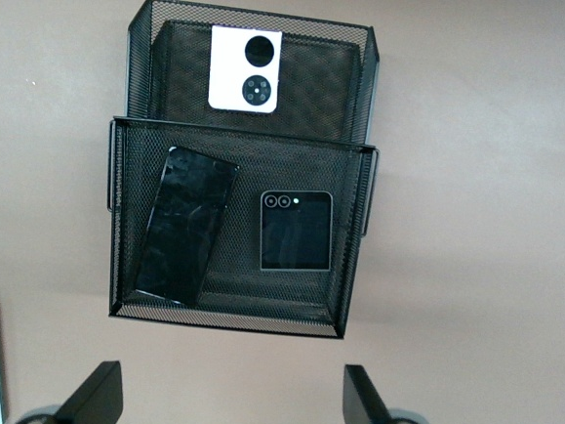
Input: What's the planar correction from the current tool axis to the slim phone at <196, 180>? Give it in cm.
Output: You'd move 5.1 centimeters to the left and 9.0 centimeters up.
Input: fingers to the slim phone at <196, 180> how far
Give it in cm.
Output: Distance from the fingertips to the slim phone at <196, 180>: 24.8 centimeters.
